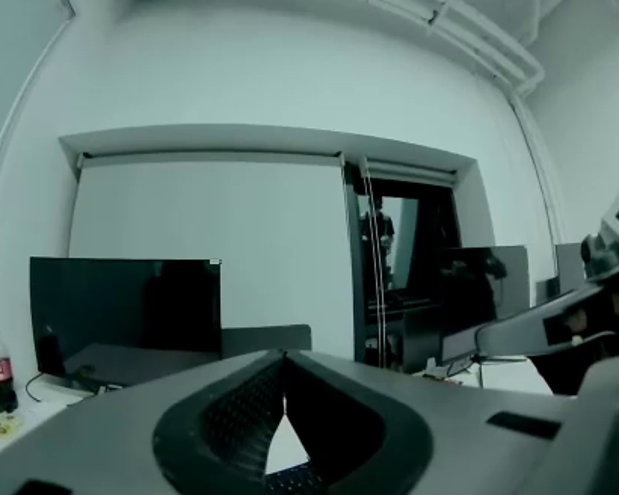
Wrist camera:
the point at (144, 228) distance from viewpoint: 0.800 metres.
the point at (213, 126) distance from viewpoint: 0.807 metres.
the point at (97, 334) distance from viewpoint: 0.447 metres.
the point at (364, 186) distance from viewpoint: 1.217 metres.
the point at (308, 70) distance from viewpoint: 0.981 metres.
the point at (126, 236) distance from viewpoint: 0.774 metres.
